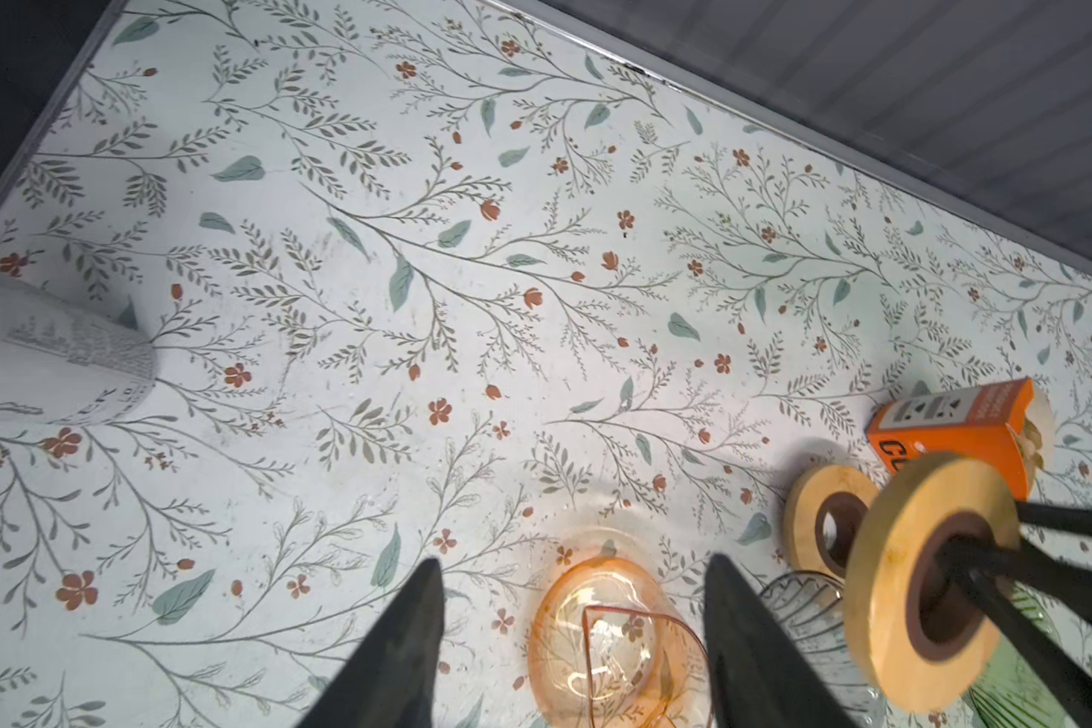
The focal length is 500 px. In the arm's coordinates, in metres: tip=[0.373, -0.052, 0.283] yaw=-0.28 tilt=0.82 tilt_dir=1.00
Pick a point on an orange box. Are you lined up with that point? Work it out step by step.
Orange box: pixel (990, 422)
Spot straight below the gripper: (449, 506)
Error right in the picture ≈ 0.370 m
Error up in the picture ≈ 0.049 m
Picture right, in the arm's axes = (cos(yaw), sin(yaw)) = (cos(-0.28), sin(-0.28)) = (0.961, -0.276)
Picture up, in the arm's axes = (-sin(yaw), cos(yaw)) = (0.276, 0.961)
Move = error right * picture right + error up * picture up = 0.370 * (0.961, -0.276) + 0.049 * (0.276, 0.961) = (0.369, -0.055) m
New position = tip + move = (0.373, -0.052) + (0.369, -0.055) = (0.742, -0.107) m
Distance to move = sqrt(0.369^2 + (-0.055)^2) = 0.373 m
Lined up (within 0.02 m)? 0.373 >= 0.02, so no
